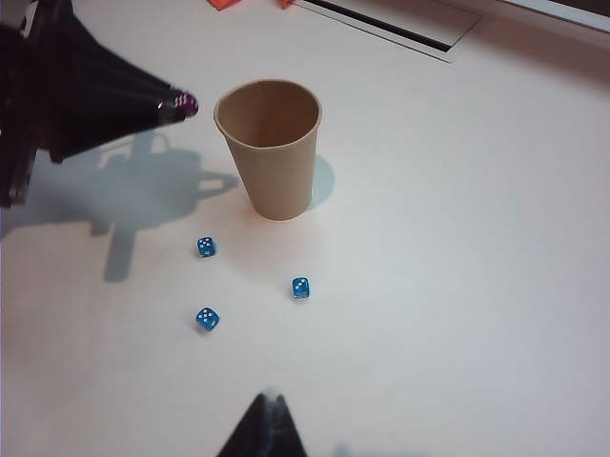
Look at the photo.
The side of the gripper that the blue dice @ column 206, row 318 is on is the left.
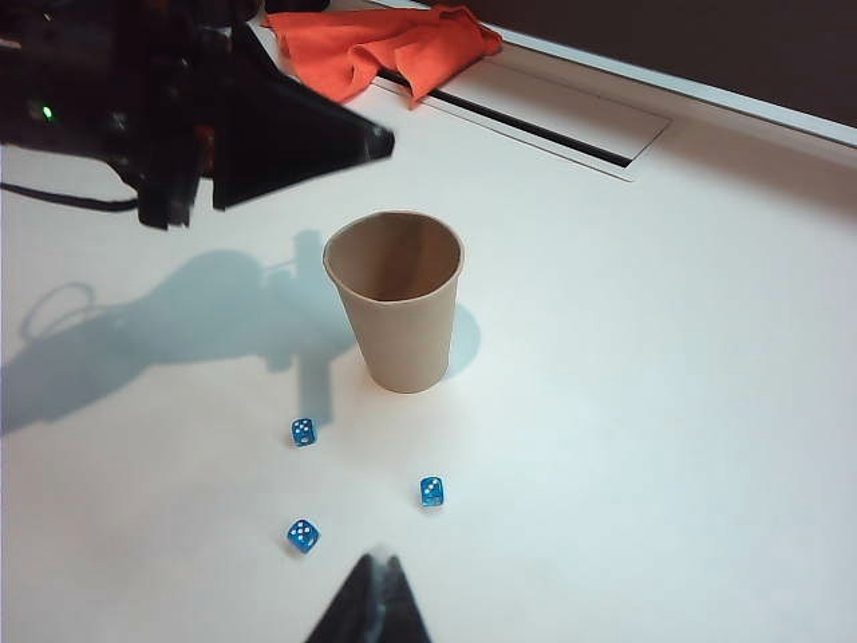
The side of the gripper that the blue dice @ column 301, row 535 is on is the left.
